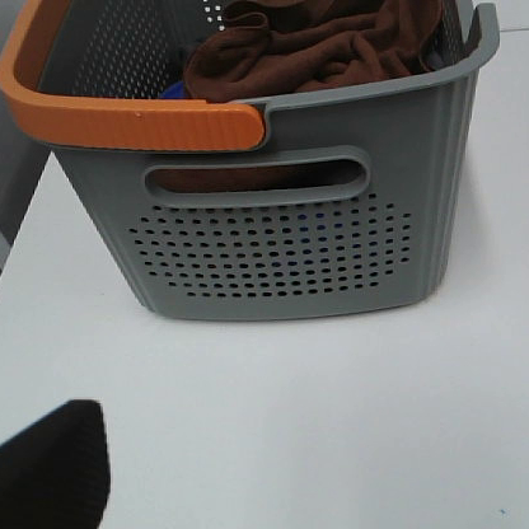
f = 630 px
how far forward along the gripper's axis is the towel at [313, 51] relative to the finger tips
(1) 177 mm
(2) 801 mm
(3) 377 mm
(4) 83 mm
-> (3) 377 mm
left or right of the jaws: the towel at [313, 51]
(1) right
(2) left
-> (2) left
